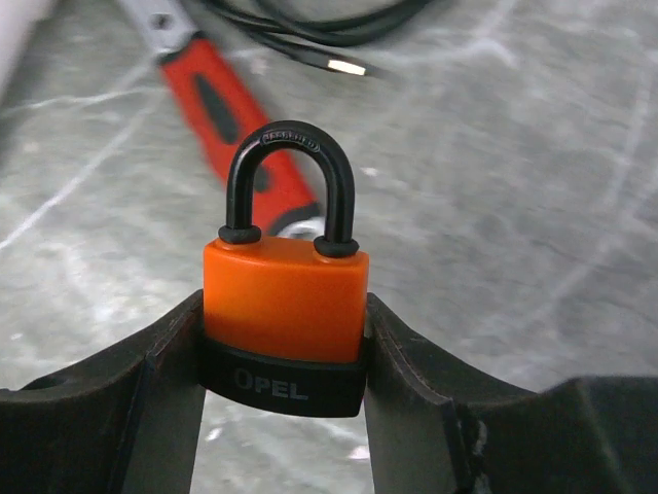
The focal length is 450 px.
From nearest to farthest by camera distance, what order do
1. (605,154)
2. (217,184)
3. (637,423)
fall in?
(637,423)
(605,154)
(217,184)

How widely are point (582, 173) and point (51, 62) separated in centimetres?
27.8

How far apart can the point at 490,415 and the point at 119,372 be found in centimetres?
6.4

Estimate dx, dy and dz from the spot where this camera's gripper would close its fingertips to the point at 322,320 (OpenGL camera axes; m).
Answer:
(0.013, -0.001, 0.033)

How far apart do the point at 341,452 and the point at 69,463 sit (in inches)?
6.95

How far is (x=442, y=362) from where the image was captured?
88 mm

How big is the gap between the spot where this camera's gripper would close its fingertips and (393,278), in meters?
0.077

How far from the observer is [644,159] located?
195 millimetres

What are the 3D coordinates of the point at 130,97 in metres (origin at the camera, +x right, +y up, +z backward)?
(-0.107, 0.080, -0.232)

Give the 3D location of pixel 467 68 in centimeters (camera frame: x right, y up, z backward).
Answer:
(6.2, 8.1, -20.5)

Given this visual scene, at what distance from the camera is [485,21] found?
20.4 cm

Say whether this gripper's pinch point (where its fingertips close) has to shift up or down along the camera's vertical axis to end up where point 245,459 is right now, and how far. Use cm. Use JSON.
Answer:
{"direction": "down", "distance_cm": 8.9}

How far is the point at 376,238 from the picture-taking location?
21.2cm

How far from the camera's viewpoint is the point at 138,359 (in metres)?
0.086

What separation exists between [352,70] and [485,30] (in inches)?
2.51

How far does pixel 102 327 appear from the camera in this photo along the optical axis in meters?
0.235

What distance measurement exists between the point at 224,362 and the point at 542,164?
16.2 cm

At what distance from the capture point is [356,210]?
0.700 ft

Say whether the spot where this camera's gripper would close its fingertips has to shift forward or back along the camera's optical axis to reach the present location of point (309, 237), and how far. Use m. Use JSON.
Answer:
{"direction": "forward", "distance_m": 0.060}

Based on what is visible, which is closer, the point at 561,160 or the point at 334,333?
the point at 334,333

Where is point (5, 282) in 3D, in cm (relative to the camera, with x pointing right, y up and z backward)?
(-18.7, -2.0, -24.5)

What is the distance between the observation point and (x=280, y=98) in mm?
219

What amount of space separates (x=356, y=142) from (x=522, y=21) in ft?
0.295

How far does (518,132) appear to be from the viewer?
7.96 inches

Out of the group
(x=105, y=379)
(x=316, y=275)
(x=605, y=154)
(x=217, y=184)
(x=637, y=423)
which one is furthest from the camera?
(x=217, y=184)

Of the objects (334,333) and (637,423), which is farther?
(334,333)

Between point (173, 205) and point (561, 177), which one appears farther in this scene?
point (173, 205)
